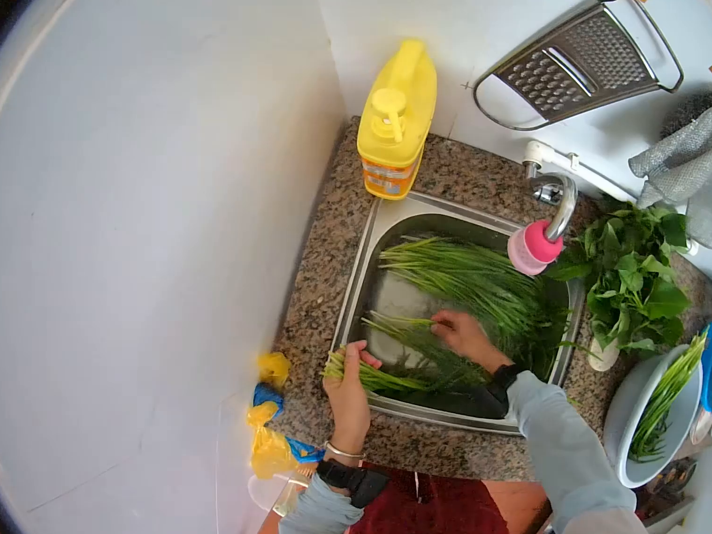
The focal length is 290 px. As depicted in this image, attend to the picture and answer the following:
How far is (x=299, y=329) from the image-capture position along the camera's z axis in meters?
0.435

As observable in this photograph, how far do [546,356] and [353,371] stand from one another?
37.4 centimetres

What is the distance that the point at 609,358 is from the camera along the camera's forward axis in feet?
1.196

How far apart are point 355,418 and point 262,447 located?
24.8cm

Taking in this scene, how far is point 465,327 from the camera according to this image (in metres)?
0.446

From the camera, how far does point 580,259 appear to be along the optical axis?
399 mm

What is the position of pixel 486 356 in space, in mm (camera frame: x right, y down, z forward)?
(197, 137, 395)

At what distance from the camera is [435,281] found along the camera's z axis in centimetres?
55.8

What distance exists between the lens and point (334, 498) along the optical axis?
11.09 inches

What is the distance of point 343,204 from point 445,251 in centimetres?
23.0

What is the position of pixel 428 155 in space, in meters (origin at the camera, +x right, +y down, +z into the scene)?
(0.118, -0.185, 0.444)

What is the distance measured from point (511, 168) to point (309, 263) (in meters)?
0.378

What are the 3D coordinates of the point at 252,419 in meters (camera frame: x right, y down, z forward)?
(-0.170, 0.240, 0.393)

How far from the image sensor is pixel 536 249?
230 mm

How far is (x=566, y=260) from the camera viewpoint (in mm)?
411

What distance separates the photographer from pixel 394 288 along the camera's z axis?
570 millimetres

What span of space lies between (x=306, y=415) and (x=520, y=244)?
1.318ft
